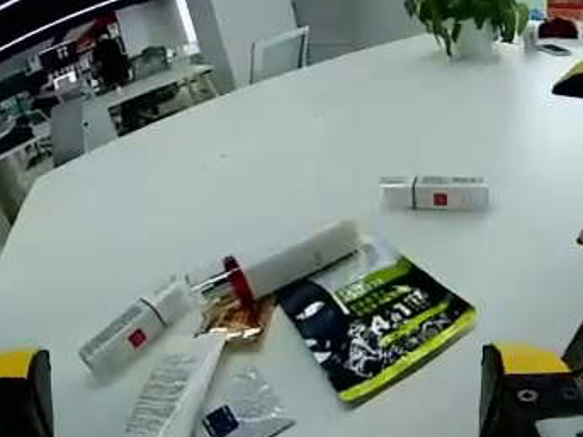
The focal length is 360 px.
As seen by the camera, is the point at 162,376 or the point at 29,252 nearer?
the point at 162,376

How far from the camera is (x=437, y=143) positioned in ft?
1.624

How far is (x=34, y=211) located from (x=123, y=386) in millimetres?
636

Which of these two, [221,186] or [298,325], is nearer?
[298,325]

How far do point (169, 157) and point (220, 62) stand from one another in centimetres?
240.9

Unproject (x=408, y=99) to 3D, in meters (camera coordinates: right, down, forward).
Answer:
(0.250, -0.244, 0.695)

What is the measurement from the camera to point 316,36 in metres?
3.439

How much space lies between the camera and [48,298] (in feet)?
1.251

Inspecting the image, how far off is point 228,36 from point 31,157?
203.4 cm

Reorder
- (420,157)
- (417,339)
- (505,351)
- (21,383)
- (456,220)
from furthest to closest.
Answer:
1. (420,157)
2. (456,220)
3. (417,339)
4. (505,351)
5. (21,383)

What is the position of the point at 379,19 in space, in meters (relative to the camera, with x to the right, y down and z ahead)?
(0.806, -1.712, 2.722)

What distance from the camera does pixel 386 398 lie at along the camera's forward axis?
21.0cm

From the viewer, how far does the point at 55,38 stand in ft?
13.499

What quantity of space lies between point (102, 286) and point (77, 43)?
5.178 metres

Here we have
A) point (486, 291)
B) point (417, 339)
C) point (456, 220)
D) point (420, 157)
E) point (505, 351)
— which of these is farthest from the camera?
point (420, 157)

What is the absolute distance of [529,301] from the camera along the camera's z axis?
0.234 metres

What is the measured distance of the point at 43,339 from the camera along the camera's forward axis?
0.316 m

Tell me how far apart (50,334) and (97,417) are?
15.1 cm

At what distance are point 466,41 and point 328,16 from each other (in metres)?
2.734

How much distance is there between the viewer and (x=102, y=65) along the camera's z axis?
3.477 metres

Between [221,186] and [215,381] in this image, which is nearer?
[215,381]

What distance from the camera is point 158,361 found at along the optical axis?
25.6 cm

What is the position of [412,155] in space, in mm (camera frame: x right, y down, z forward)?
(172, -86, 483)
